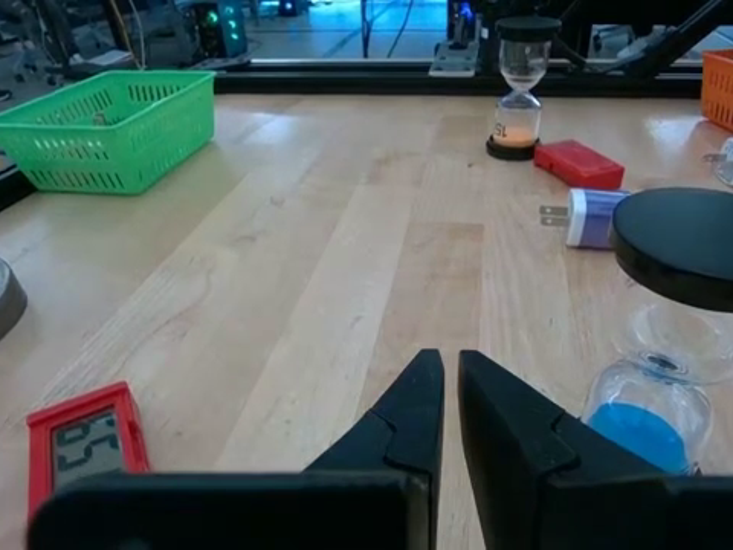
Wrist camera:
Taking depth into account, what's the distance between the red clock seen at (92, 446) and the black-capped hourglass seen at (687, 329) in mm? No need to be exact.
The distance from the red clock seen at (92, 446) to the black-capped hourglass seen at (687, 329) is 196 millimeters.
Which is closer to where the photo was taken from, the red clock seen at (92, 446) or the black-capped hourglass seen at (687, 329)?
From the camera's viewpoint, the closer of the red clock seen at (92, 446) and the black-capped hourglass seen at (687, 329) is the black-capped hourglass.
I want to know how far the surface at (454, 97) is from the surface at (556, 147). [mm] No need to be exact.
The distance from the surface at (454, 97) to the surface at (556, 147) is 200 millimeters.
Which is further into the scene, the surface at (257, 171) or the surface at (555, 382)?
Between the surface at (257, 171) and the surface at (555, 382), the more distant from the lens is the surface at (257, 171).
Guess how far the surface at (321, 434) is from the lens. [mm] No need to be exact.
The image puts the surface at (321, 434) at a depth of 193 millimeters.
